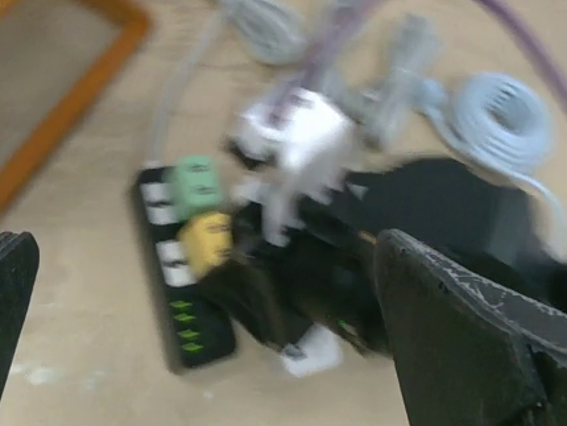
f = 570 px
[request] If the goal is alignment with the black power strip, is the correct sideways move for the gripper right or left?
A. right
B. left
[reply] B
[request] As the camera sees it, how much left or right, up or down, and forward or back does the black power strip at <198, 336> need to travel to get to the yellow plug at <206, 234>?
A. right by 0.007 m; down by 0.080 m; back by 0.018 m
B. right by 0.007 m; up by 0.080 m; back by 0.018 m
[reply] B
